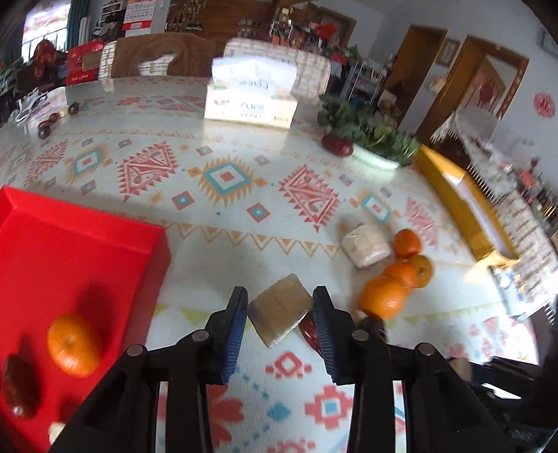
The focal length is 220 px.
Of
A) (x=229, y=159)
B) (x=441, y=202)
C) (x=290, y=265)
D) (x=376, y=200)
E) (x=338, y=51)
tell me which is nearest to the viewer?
(x=290, y=265)

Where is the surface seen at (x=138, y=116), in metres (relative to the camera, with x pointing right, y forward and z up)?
(-0.226, 0.278, 0.179)

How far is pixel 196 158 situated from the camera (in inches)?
9.31

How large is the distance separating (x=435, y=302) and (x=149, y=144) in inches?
15.20

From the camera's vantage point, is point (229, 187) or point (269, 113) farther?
point (269, 113)

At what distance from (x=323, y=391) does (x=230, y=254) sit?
122 mm

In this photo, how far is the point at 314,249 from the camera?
195mm

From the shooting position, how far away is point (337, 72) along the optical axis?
2.224m

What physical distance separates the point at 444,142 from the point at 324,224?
6.108ft

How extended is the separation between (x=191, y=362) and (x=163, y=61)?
0.893m

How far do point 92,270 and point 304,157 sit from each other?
0.279 m

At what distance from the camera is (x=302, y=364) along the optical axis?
127 mm

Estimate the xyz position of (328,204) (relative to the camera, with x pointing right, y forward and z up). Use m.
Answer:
(0.055, 0.243, 0.024)

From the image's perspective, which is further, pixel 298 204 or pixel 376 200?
pixel 376 200

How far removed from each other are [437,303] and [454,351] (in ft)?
0.200

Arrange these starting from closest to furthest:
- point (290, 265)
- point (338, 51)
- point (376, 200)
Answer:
point (290, 265)
point (376, 200)
point (338, 51)

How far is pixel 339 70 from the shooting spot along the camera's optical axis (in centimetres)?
221.1

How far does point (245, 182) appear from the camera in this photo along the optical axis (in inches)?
9.04

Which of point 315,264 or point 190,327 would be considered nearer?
point 190,327

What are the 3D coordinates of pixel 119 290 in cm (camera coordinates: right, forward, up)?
(-11.0, 12.0, -4.3)

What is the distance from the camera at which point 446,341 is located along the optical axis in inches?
6.34

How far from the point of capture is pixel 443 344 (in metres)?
0.158

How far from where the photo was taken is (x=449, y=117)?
127.0 cm
